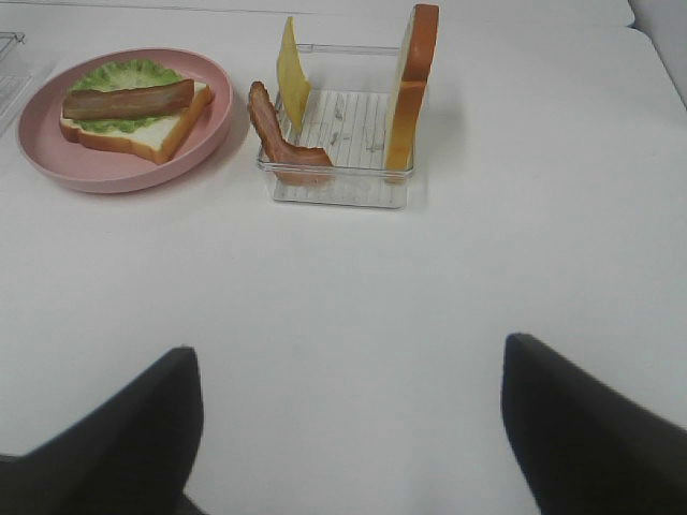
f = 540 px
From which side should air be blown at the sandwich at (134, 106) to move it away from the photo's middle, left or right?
Right
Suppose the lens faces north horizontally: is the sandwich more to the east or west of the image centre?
West
